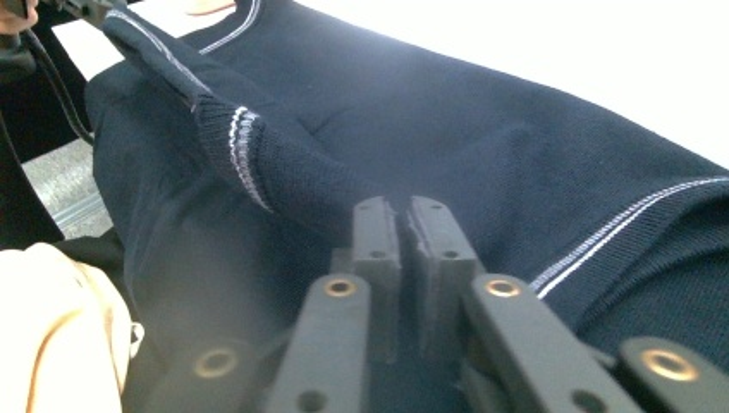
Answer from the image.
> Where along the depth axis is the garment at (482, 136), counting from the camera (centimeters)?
About 23.3 cm.
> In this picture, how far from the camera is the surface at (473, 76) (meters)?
About 0.267 m.
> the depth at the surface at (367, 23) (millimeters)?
About 396 mm.
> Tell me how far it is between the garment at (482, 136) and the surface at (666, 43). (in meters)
About 0.224 m.
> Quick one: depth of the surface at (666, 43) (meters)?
About 0.317 m.
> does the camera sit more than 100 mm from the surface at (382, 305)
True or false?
False.
